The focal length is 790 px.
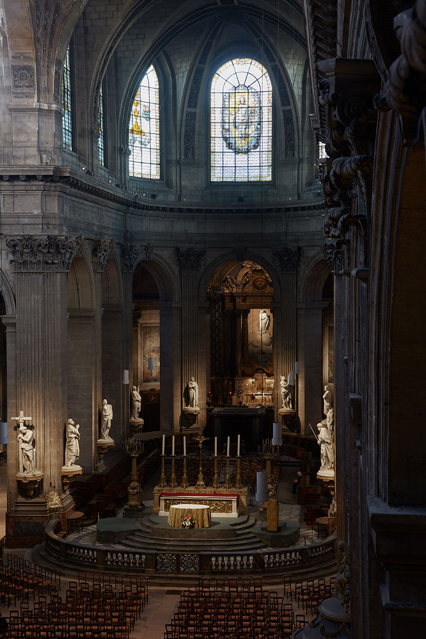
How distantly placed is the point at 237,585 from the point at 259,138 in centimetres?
2181

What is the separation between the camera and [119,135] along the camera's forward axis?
1185 inches

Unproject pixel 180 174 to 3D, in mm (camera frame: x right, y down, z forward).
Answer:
(-1398, -6166, 33750)

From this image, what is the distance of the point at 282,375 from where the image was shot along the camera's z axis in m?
33.0

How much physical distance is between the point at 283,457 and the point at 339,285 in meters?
17.5

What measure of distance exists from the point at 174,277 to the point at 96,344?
766 centimetres

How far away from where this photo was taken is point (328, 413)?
22531 mm

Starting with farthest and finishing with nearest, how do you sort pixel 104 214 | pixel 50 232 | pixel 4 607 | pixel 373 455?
1. pixel 104 214
2. pixel 50 232
3. pixel 4 607
4. pixel 373 455

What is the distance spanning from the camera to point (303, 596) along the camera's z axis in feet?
56.1

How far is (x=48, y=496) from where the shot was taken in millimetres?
21734

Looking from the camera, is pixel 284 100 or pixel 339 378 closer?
pixel 339 378

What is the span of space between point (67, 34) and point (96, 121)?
4.78 metres

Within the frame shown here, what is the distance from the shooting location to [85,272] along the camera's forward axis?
84.4ft

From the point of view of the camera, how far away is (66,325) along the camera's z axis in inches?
896

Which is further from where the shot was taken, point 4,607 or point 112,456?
point 112,456

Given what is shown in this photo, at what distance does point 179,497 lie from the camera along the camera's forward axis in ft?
70.8

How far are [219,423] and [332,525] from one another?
41.7ft

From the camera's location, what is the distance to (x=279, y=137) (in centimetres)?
3362

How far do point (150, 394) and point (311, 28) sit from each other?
97.6 feet

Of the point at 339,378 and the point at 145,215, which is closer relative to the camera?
the point at 339,378

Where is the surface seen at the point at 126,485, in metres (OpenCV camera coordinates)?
(-2.76, 5.31, 25.39)

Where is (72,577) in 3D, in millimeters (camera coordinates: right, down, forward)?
(-3402, 6248, 19250)

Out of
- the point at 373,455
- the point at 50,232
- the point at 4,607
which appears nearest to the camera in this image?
the point at 373,455
